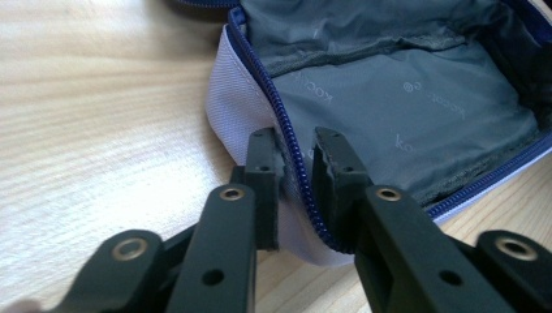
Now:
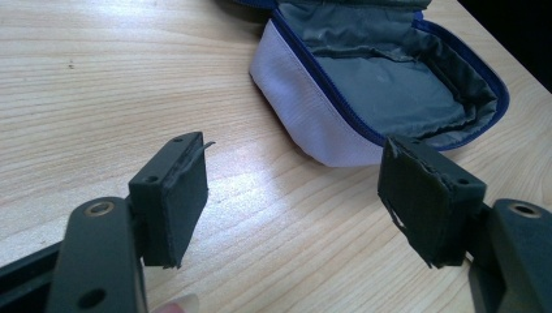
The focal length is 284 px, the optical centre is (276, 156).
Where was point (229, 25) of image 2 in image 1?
[184, 30]
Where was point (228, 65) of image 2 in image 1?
[175, 100]
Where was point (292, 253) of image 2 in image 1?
out of view
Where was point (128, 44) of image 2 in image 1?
[16, 91]
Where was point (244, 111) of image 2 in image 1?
[193, 176]
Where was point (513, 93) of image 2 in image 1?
out of view
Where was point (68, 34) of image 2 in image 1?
out of view
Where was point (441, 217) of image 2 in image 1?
on the gripper
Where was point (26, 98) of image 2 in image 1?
out of view
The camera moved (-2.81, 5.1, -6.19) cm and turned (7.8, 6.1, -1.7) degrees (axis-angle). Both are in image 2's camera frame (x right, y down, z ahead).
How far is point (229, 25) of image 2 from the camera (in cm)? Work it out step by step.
Same point in image 1: (184, 30)
Lens distortion: small
Corrected for the turn = (184, 30) rotated by (-7.8, -6.1, 1.7) degrees = (158, 67)
Disparity in x = 158 − 229 = -71 px
Pixels from centre = 158 − 276 = -118 px
Depth = (focal length × move right − pixels from centre × move ahead) ÷ disparity = (284 × (-2.81) − (-118) × (-6.19)) ÷ (-71) = (-798.04 − 730.42) ÷ (-71) = -1528.46 ÷ (-71) = 21.5 cm
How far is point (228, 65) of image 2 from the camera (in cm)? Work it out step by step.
Same point in image 1: (175, 100)
Lens distortion: small
Corrected for the turn = (175, 100) rotated by (-7.8, -6.1, 1.7) degrees = (143, 134)
Disparity in x = 143 − 228 = -85 px
Pixels from centre = 143 − 276 = -133 px
Depth = (focal length × move right − pixels from centre × move ahead) ÷ disparity = (284 × (-2.81) − (-133) × (-6.19)) ÷ (-85) = (-798.04 − 823.27) ÷ (-85) = -1621.31 ÷ (-85) = 19.1 cm
